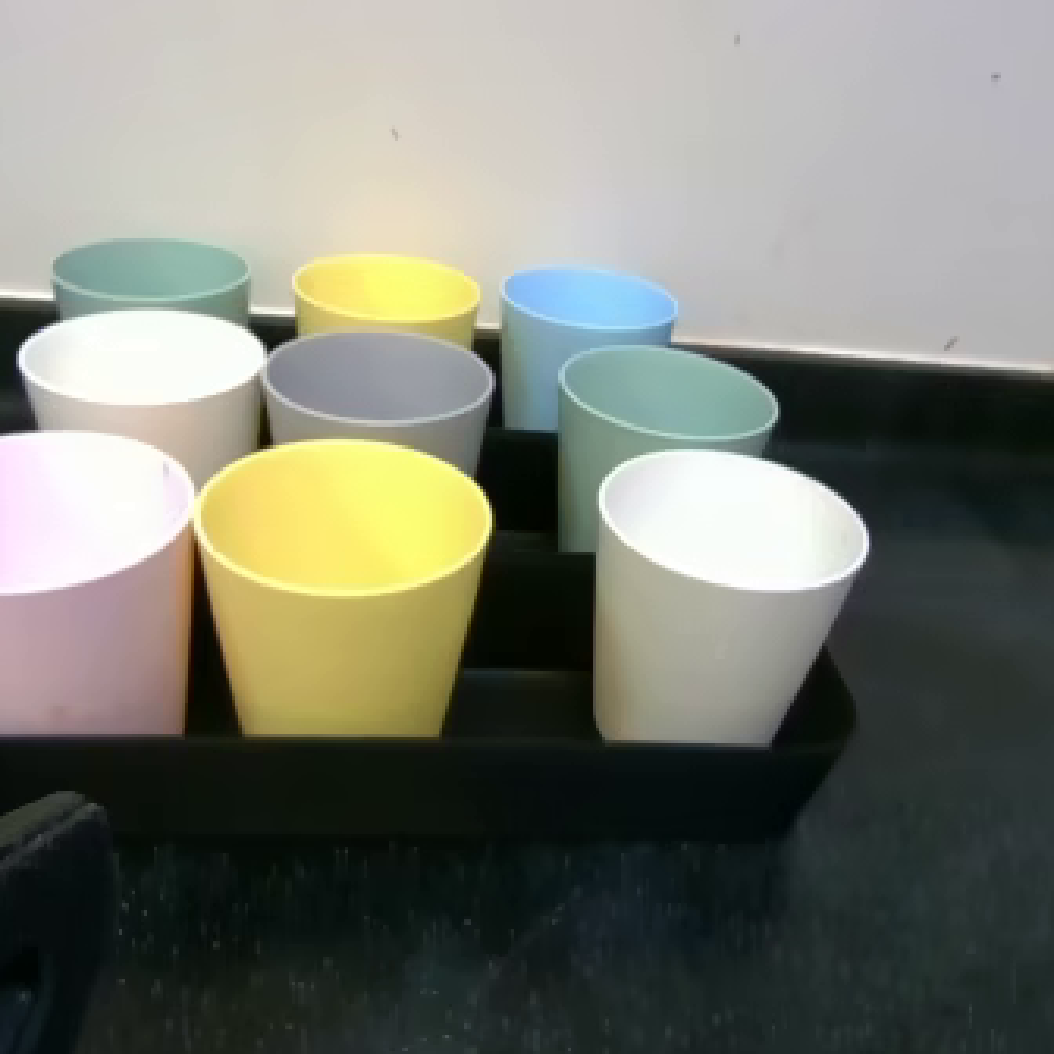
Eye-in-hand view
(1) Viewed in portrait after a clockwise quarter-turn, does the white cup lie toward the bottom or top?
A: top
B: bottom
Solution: B: bottom
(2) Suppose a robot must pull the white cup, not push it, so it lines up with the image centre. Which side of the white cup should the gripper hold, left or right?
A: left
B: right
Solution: A: left
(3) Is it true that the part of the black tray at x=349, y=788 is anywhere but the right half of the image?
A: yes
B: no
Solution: A: yes
